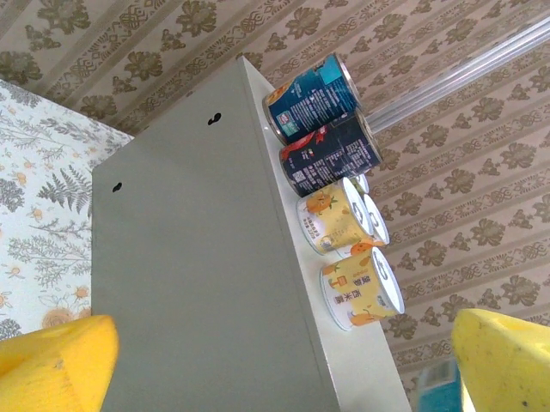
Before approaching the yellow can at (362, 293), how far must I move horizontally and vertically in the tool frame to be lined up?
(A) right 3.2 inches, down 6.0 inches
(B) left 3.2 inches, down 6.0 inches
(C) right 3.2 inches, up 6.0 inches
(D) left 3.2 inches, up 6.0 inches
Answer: (A)
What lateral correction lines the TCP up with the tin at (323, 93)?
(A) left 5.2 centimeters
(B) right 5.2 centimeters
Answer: (B)
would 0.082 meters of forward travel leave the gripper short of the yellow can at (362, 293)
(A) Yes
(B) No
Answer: (A)
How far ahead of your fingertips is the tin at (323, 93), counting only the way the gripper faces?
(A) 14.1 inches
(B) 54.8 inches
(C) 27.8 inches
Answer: (A)
